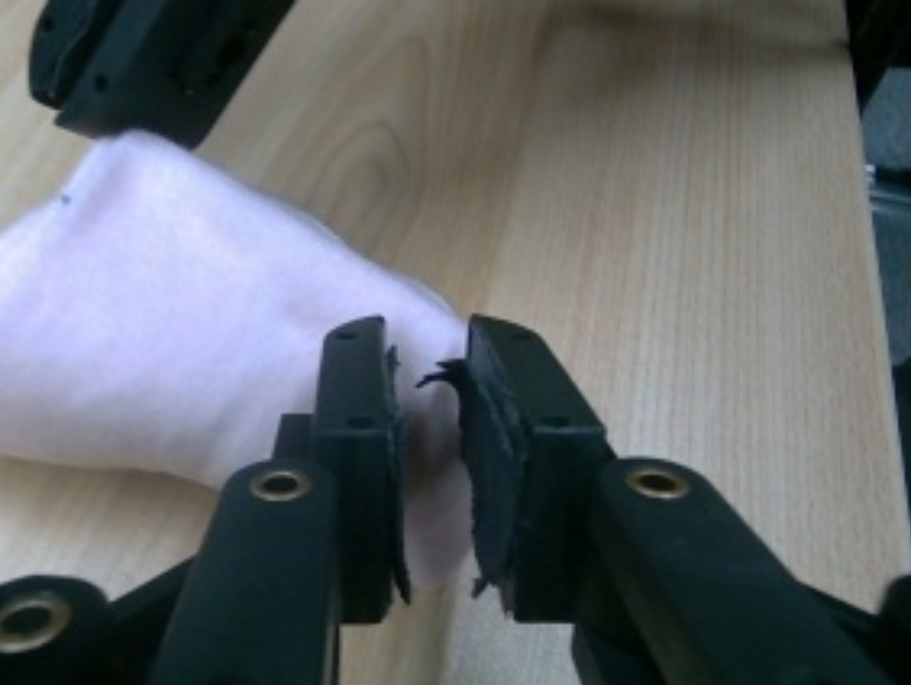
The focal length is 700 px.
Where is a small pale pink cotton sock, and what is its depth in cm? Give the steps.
Pixel: (140, 315)
Edges: (176, 472), (256, 192)
Apparent size = √((256 − 176)² + (472 − 192)²) = 291 px
Physical size ≈ 4.5 cm
Distance from the camera = focal length × physical size / apparent size = 700 × 4.5 / 291 = 10.8 cm
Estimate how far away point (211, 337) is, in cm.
10.4
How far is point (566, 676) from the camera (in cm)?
11.2
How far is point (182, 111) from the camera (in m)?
0.119
